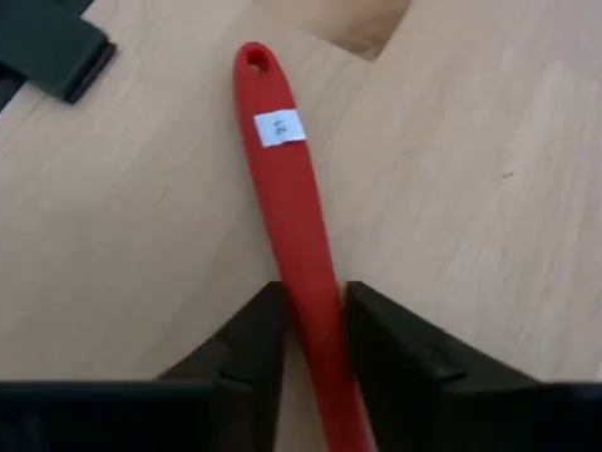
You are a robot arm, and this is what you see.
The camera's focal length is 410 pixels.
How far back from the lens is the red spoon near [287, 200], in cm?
9.3 centimeters

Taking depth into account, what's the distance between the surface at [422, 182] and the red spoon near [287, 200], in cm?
4.3 centimeters

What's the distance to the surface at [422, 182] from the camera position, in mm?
116 millimeters

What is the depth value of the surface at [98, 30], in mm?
109 millimeters

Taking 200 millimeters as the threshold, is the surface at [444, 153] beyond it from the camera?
no

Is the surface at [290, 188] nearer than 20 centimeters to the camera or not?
yes

